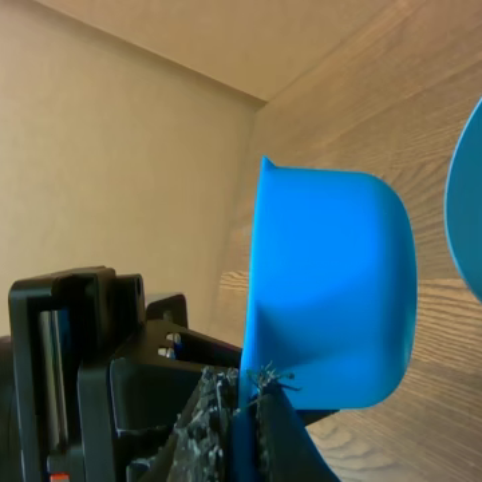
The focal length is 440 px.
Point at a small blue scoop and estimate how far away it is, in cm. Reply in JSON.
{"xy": [332, 283], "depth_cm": 11.4}
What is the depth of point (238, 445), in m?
0.070
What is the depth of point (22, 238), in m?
0.793
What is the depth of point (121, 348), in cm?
14.1
